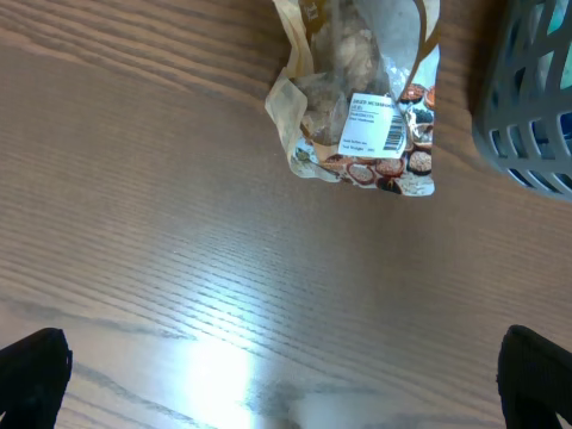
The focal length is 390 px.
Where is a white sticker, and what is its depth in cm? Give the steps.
Pixel: (373, 138)
Edges: (371, 156), (377, 96)
Span in pixels = sqrt((377 - 371)^2 + (156 - 96)^2) = 60 px
Real span ≈ 3.9 cm
Depth = focal length * real span / span in pixels = 390 * 3.9 / 60 = 25.4 cm
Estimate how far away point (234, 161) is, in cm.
28.8
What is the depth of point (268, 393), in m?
0.305
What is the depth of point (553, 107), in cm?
17.3
